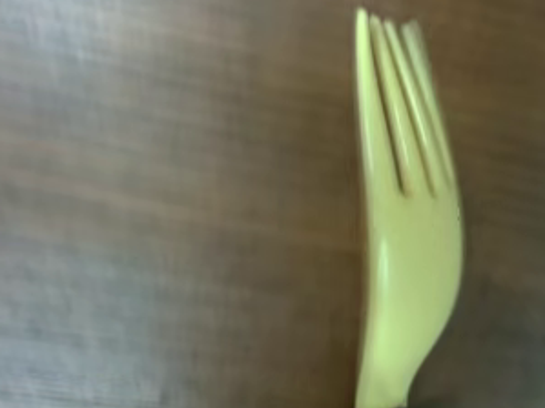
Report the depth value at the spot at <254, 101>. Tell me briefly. Looking through the camera, the spot at <254, 101> is about 0.094 metres away.
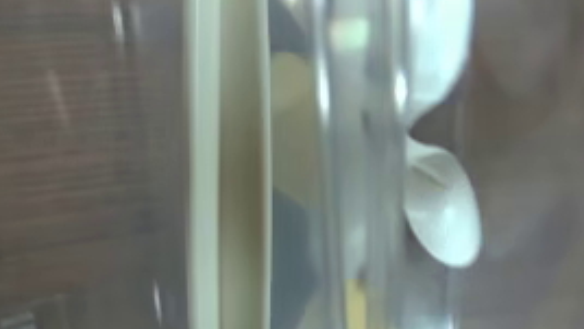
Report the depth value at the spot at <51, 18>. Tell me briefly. Looking through the camera, the spot at <51, 18> is about 0.209 metres away.
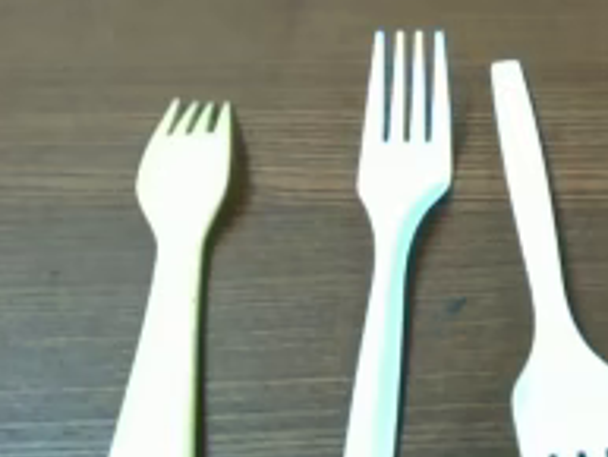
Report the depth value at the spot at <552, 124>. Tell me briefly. Looking through the camera, the spot at <552, 124> is about 0.299 metres away.
